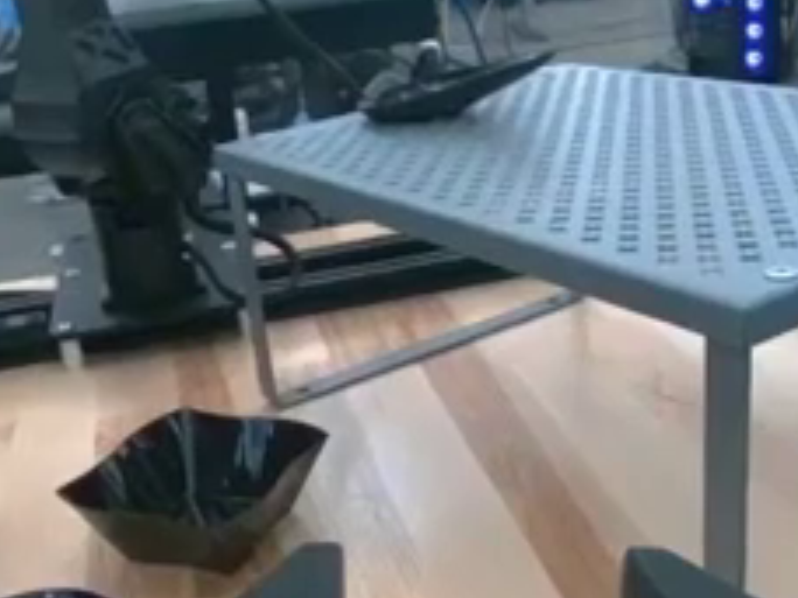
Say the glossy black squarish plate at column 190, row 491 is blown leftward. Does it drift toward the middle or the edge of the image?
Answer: The edge.
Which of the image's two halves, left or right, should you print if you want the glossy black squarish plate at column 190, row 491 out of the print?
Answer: Right.
